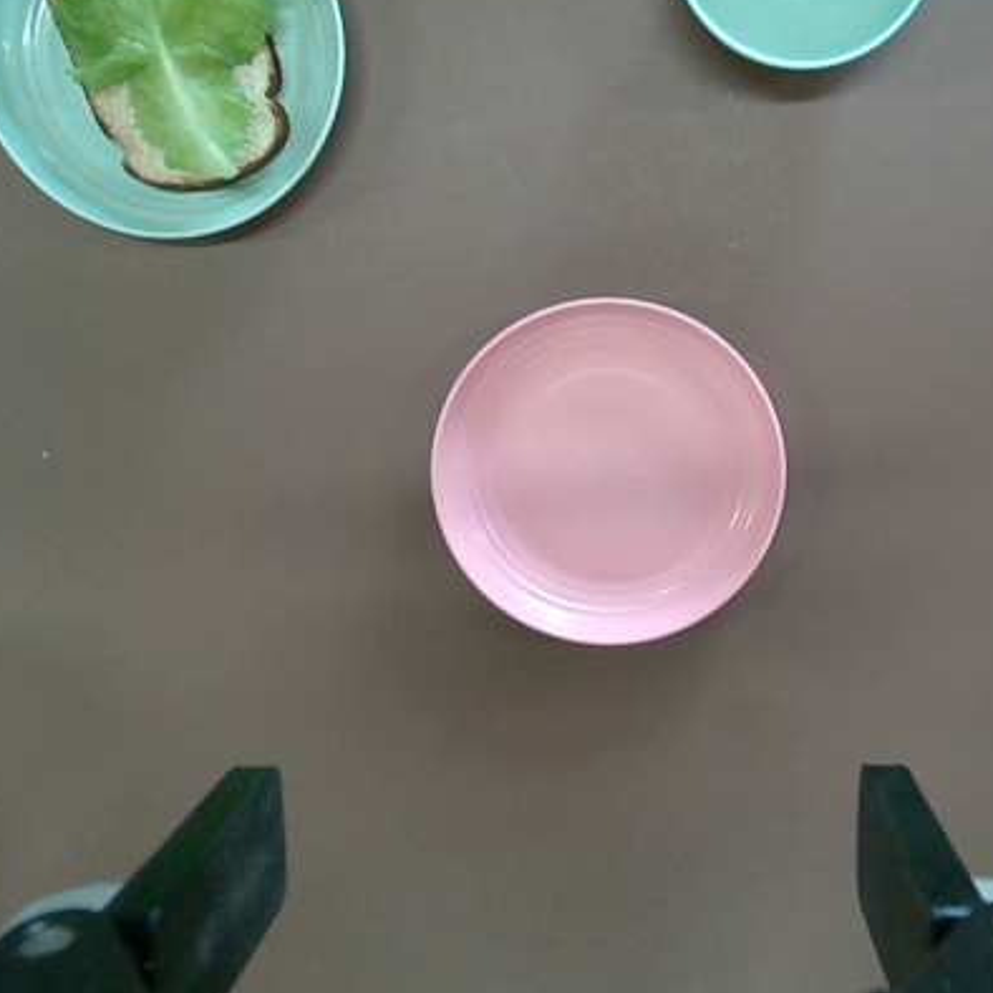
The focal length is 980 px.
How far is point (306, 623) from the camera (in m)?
0.584
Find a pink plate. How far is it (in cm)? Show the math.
Position in the image: (608, 452)
Edges: (432, 472), (785, 472)
Size in the image = 785 - 432 = 353 px
Physical size: about 19.8 cm
Depth = focal length * physical size / size in the image = 980 * 19.8 / 353 = 55.0 cm
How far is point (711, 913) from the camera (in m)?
0.608
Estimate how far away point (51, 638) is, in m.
0.587
